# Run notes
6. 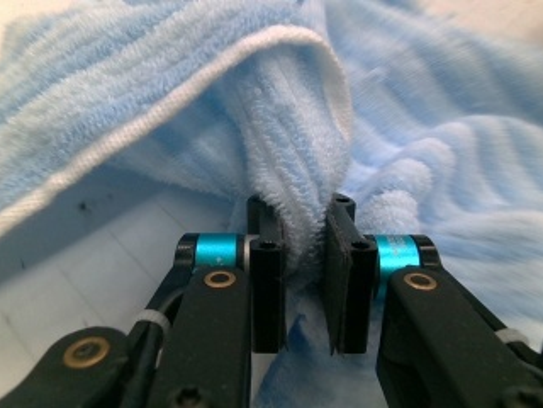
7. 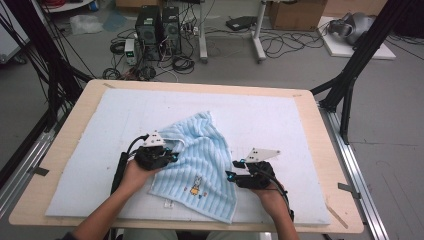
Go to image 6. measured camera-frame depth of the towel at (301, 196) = 9.6 cm
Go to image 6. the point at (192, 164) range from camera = 11.0 cm
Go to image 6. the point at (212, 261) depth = 8.2 cm
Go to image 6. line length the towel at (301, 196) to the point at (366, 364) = 4.4 cm
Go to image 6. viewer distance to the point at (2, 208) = 8.3 cm
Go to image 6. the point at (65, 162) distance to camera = 8.4 cm
